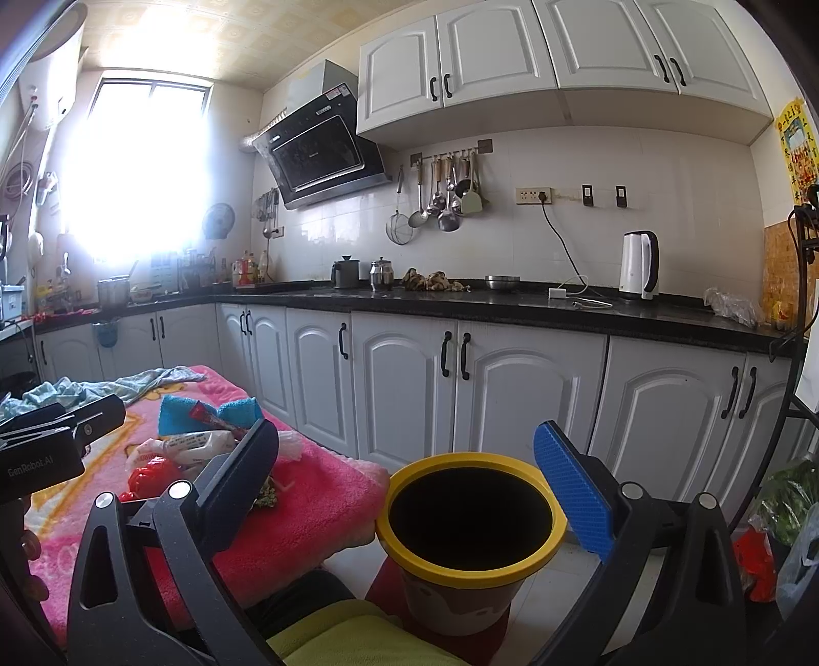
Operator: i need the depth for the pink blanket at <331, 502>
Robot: That's 0.326 m.
